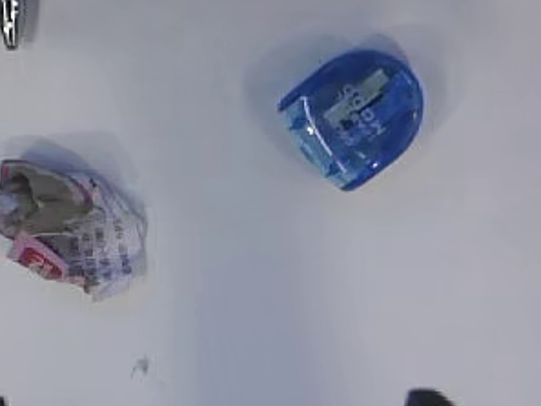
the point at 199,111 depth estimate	29.4 centimeters.
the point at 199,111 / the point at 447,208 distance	8.6 centimeters.
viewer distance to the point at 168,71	29.3 centimeters.
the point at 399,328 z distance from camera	29.8 centimeters.
